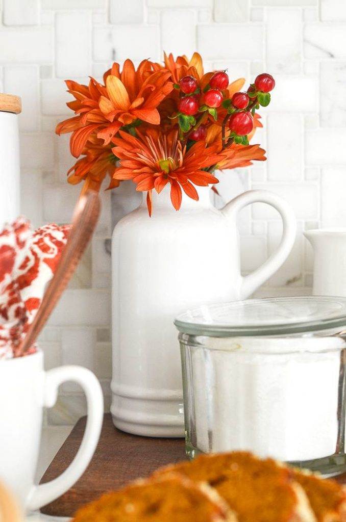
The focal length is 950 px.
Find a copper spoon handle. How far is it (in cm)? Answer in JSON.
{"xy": [66, 264], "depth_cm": 58.6}
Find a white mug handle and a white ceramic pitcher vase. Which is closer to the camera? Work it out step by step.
White mug handle: at (88, 437), depth ≈ 63.9 cm
White ceramic pitcher vase: at (171, 288), depth ≈ 77.3 cm
Compare the depths: 63.9 < 77.3
Closer: white mug handle
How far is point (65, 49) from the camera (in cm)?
89.0
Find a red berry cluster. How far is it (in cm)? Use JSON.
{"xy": [216, 100], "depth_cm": 73.5}
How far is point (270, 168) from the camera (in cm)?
88.8
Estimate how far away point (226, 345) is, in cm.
68.5
